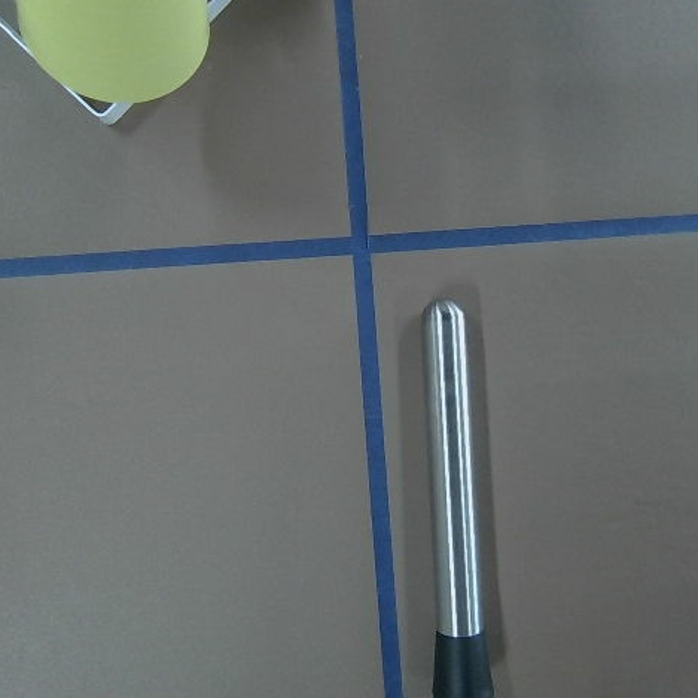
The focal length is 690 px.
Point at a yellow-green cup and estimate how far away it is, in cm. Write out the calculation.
Position in the image: (116, 42)
Edge pixels: (27, 43), (207, 43)
Size in the image = 207 − 27 = 180 px
Actual size ≈ 7.1 cm
Depth = focal length × actual size ÷ size in the image = 690 × 7.1 ÷ 180 = 27.2 cm
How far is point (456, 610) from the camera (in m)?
0.36
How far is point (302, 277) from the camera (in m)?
0.37
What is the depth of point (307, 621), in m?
0.38
